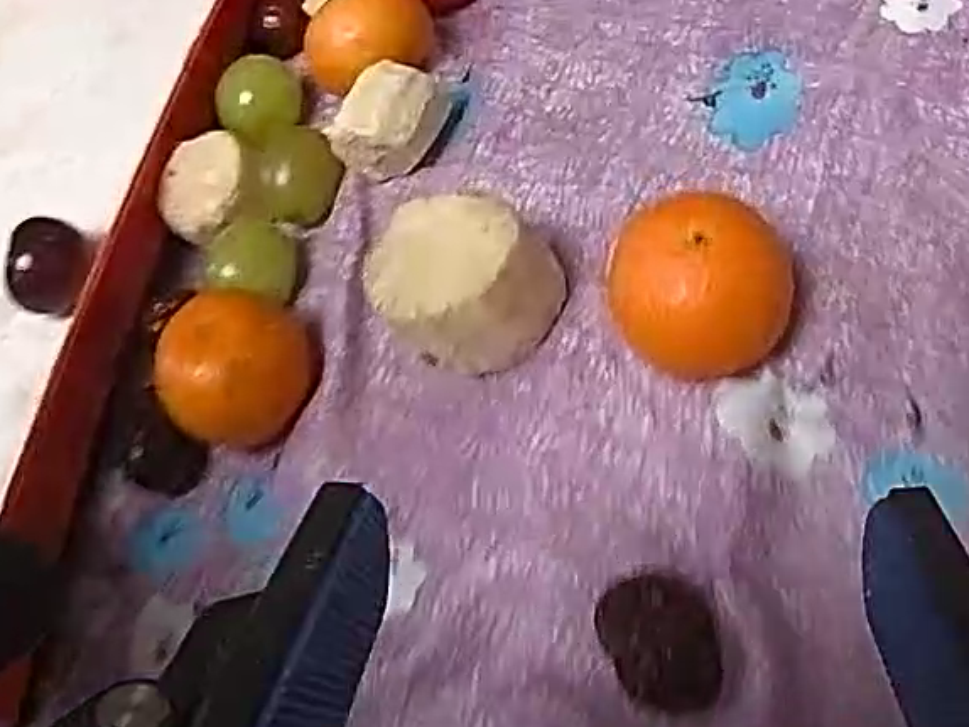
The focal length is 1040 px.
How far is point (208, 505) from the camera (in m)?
0.23
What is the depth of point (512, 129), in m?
0.26
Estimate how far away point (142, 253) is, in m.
0.26
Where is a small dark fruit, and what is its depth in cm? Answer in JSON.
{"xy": [43, 269], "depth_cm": 26.2}
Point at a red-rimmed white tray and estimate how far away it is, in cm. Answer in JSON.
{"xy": [43, 63], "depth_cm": 35.0}
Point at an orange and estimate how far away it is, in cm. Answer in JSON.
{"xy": [698, 269], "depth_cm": 19.0}
